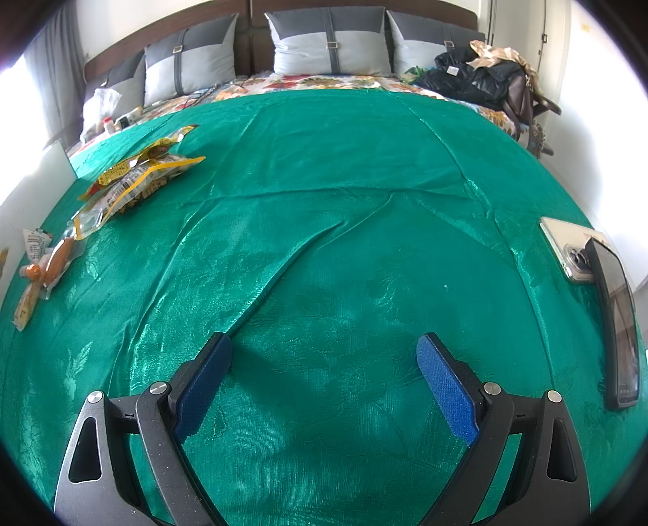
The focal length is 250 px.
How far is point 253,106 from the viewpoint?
35.7 cm

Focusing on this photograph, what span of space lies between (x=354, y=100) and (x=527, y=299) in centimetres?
39.2

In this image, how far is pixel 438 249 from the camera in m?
0.151

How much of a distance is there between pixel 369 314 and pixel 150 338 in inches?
4.94

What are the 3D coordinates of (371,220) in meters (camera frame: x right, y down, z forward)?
(0.035, -0.033, 0.167)

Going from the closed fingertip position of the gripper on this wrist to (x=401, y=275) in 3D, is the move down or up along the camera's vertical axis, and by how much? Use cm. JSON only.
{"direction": "up", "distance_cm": 3.3}

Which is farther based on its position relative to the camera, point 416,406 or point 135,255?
point 135,255

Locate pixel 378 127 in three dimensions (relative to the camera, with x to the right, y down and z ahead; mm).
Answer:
(73, -178, 273)

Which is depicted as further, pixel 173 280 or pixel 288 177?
pixel 288 177

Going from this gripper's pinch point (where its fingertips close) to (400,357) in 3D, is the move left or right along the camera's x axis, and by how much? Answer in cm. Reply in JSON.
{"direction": "right", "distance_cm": 3.8}

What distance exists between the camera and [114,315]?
12.5cm

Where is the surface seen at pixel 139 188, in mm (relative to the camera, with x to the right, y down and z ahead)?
(-169, -75, 180)

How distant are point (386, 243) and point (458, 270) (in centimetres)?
5.0

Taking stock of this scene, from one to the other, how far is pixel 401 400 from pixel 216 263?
13.0cm

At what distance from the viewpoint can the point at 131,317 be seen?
125 millimetres

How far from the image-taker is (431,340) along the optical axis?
0.100 metres

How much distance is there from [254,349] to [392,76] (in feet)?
4.259

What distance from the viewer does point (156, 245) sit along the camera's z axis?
0.528ft

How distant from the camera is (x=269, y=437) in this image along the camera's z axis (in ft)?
0.296

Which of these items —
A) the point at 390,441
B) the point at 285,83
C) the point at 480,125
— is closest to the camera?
the point at 390,441

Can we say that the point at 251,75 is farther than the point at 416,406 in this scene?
Yes

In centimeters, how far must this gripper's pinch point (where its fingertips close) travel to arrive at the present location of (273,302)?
3.2

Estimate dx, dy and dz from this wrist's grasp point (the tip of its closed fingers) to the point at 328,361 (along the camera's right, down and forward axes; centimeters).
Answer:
(0.3, 0.7, -1.7)

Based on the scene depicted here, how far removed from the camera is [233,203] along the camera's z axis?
184 millimetres

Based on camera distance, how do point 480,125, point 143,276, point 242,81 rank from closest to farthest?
point 143,276 → point 480,125 → point 242,81

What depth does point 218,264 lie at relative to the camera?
0.148 meters

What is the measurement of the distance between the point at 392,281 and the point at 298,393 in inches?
3.08
